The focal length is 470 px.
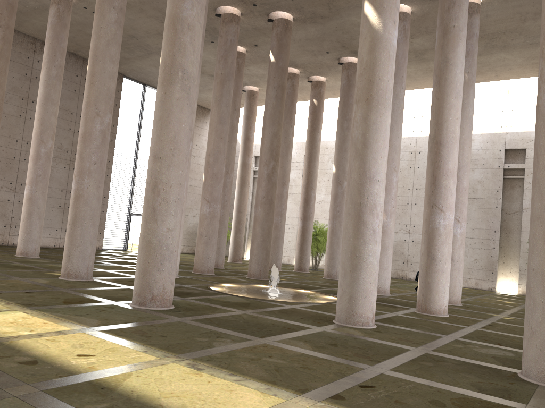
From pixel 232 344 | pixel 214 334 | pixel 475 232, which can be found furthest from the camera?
pixel 475 232

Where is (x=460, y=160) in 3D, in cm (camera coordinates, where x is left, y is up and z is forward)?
(-625, 145, 1573)

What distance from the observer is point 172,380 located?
4.96m

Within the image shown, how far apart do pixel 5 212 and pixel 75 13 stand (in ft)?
32.9

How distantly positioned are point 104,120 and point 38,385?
31.4ft

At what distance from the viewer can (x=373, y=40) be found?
982 centimetres

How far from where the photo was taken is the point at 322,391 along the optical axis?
200 inches

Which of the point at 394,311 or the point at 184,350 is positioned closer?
the point at 184,350

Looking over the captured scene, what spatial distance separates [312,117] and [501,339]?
57.5 feet

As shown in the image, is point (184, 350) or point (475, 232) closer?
point (184, 350)

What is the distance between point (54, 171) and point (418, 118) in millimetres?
20306

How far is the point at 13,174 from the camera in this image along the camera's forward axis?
2313 centimetres

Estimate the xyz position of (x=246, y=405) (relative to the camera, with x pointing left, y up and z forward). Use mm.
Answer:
(243, -1899, 4437)

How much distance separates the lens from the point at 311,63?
2362 cm

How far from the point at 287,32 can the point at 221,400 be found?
16656 mm

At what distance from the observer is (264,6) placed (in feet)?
59.9

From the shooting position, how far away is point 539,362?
6329mm

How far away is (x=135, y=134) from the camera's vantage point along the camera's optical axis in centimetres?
2923

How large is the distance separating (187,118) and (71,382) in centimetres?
610

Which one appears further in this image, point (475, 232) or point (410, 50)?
point (475, 232)

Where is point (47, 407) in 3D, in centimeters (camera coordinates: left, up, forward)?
(188, -170, 394)

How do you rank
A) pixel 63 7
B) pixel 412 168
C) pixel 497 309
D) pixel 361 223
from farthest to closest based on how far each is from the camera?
pixel 412 168 > pixel 63 7 > pixel 497 309 > pixel 361 223

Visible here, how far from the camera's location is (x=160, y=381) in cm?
489
